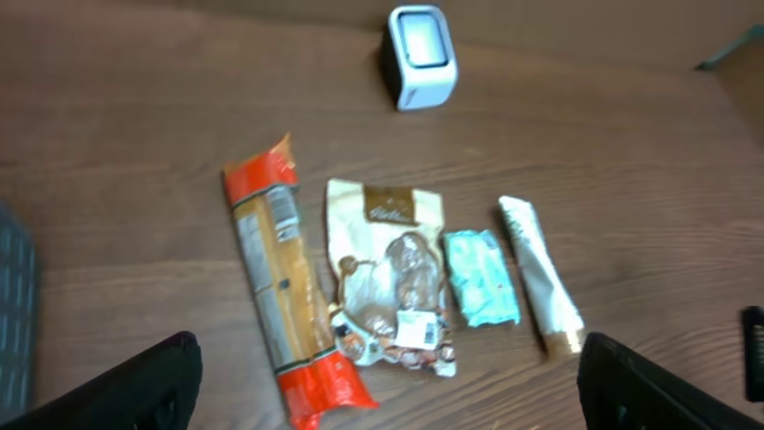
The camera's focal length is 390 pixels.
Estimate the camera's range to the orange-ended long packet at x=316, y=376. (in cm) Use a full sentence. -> Seen from the camera, the orange-ended long packet at x=316, y=376 lies at a depth of 35.1cm.
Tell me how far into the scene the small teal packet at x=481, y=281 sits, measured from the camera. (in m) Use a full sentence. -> The distance from the camera to the small teal packet at x=481, y=281 is 0.471m.
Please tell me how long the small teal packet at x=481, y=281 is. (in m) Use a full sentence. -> The longest measurement of the small teal packet at x=481, y=281 is around 0.115m.
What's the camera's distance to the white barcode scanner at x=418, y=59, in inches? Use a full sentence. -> The distance from the camera to the white barcode scanner at x=418, y=59 is 21.0in.
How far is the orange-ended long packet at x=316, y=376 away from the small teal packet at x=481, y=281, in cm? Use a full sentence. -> From the orange-ended long packet at x=316, y=376 to the small teal packet at x=481, y=281 it is 22.6cm.
